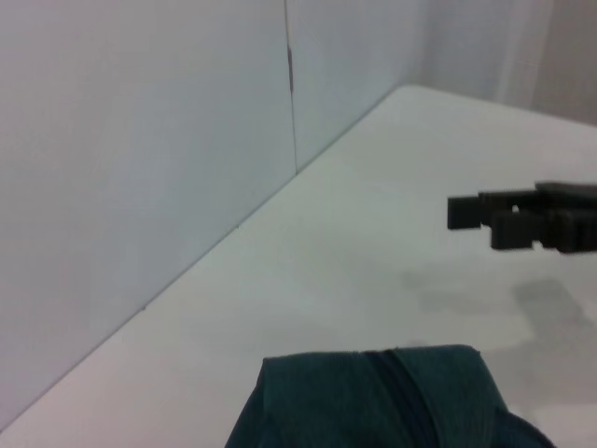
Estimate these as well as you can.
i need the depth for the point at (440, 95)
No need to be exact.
Around 0.76 metres.
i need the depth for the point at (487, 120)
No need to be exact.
Around 0.71 metres.
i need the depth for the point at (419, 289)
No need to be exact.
Around 0.50 metres.
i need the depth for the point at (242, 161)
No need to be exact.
Around 0.54 metres.
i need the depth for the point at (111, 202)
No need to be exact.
Around 0.42 metres.
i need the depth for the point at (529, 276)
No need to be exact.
Around 0.50 metres.
